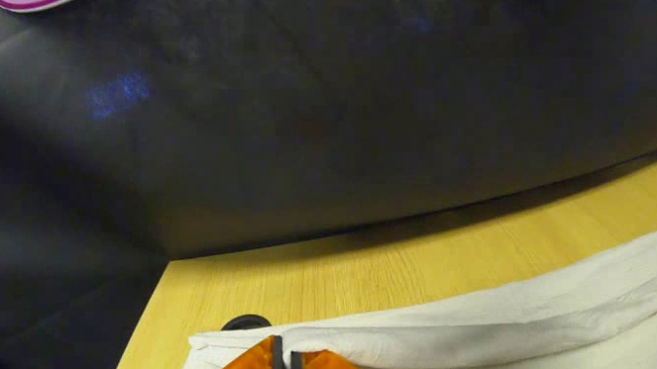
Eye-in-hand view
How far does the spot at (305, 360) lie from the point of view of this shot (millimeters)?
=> 109 mm.
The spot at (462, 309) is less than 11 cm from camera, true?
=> No.
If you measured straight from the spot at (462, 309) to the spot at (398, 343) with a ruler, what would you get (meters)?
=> 0.070 m.
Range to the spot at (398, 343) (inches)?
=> 5.4 in.
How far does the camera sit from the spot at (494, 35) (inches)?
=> 6.7 in.
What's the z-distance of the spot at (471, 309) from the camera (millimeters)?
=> 180 mm.
